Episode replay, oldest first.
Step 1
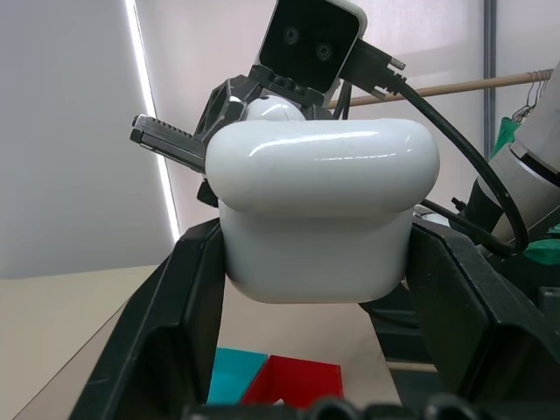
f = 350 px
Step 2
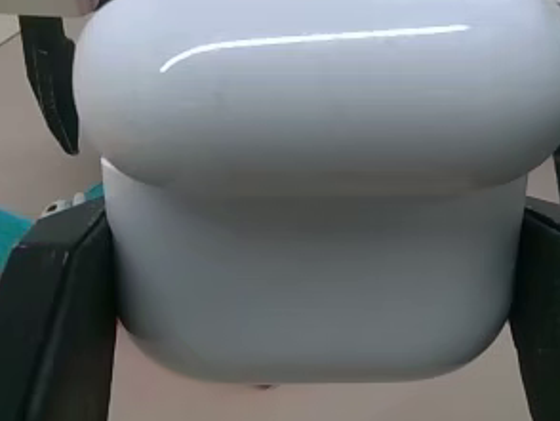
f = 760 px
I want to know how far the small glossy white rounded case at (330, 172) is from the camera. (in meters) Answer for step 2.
0.074 m.
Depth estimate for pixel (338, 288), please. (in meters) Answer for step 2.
0.087 m.
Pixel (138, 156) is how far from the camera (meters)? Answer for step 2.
0.074 m.
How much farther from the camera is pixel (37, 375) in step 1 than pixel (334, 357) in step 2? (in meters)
0.327 m.
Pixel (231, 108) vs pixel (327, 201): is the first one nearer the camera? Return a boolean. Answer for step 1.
False
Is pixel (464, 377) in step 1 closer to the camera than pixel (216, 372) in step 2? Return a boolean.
True
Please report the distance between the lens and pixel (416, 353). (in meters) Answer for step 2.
0.091 m.
